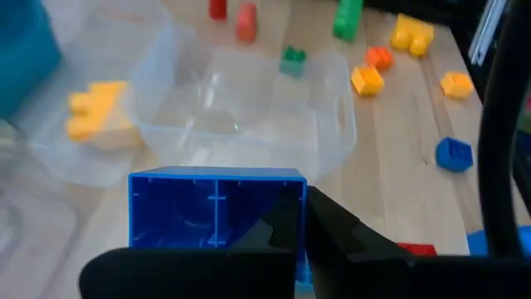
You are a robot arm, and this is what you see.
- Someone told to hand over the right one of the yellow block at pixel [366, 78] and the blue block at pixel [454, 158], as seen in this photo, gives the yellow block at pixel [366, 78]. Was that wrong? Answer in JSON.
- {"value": "yes"}
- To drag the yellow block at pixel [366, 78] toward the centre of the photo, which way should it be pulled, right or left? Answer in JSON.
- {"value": "left"}
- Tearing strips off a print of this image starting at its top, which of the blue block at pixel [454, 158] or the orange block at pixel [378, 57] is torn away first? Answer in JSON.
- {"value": "the orange block"}
